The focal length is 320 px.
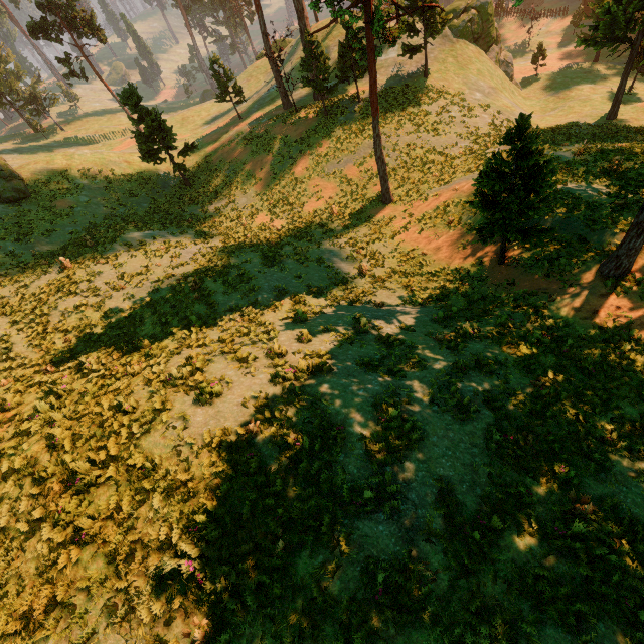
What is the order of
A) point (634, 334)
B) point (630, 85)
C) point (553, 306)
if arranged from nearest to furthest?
point (634, 334) → point (553, 306) → point (630, 85)

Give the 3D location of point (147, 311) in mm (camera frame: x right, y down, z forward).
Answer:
(-8218, -497, 15156)

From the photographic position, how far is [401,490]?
668cm

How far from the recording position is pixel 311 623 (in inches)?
208

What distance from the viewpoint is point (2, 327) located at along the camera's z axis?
1419cm

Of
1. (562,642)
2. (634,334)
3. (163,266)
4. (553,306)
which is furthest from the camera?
(163,266)

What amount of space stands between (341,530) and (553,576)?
3.93 metres

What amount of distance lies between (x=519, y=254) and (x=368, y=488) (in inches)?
522

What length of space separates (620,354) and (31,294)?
83.4 feet

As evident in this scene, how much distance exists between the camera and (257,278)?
53.5 feet

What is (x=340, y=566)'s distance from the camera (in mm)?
5641

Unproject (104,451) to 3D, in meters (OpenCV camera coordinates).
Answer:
(-4.75, 2.82, 7.02)

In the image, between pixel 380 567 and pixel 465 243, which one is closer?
pixel 380 567

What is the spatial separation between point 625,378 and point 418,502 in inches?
308

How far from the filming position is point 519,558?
6105 mm

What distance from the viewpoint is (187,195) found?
31297 millimetres

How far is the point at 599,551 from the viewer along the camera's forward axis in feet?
20.2

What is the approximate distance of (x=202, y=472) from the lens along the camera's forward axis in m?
6.51

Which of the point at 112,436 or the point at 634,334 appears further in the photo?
the point at 634,334

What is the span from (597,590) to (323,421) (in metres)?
5.79

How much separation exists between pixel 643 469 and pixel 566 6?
86.8 m

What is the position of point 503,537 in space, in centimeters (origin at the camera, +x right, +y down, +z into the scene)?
(361, 429, 639)

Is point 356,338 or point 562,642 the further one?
point 356,338
